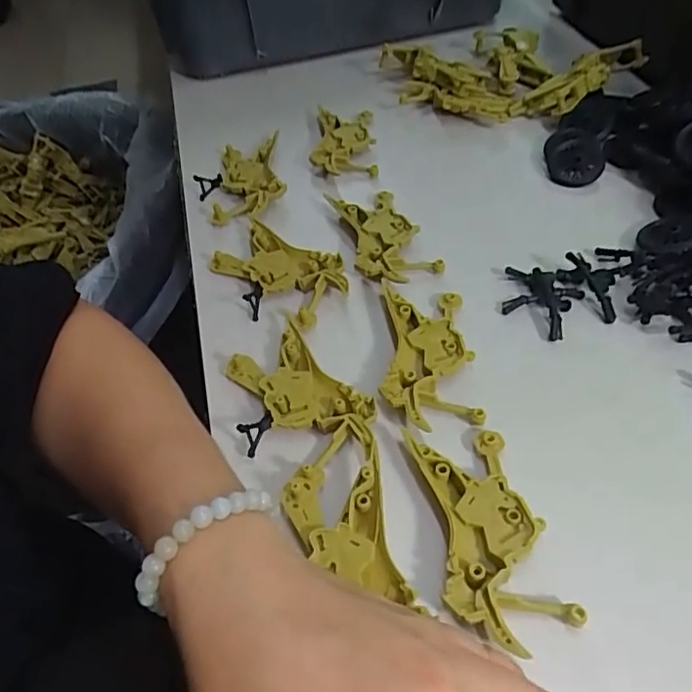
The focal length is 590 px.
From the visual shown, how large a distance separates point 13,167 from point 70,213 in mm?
126

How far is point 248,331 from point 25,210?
1.921ft

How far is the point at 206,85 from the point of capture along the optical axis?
0.598m

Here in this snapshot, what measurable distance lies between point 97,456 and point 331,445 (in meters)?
0.106

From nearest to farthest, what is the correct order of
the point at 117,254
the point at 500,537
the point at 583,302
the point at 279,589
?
the point at 279,589 → the point at 500,537 → the point at 583,302 → the point at 117,254

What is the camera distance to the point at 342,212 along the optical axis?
415mm

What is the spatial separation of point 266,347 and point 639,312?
8.40 inches

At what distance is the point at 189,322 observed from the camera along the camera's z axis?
574 millimetres

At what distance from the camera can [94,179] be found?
854mm

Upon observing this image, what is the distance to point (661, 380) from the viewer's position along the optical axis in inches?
12.14

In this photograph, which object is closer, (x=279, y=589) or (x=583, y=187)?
(x=279, y=589)

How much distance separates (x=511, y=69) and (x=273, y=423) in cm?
40.7

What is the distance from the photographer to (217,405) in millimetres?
322

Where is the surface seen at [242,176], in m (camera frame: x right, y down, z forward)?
(-0.079, -0.129, 0.451)

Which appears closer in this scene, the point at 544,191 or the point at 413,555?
the point at 413,555

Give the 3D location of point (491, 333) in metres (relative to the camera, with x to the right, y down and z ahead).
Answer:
(0.084, -0.007, 0.343)

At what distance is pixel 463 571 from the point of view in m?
0.242

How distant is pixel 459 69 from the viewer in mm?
498

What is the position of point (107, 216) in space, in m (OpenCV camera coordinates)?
(-0.349, -0.189, 0.861)

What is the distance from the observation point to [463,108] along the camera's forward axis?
49.2 cm

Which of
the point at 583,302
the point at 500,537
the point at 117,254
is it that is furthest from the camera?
the point at 117,254

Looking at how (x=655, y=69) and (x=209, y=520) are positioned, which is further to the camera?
(x=655, y=69)

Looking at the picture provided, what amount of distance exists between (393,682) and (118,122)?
0.800 metres
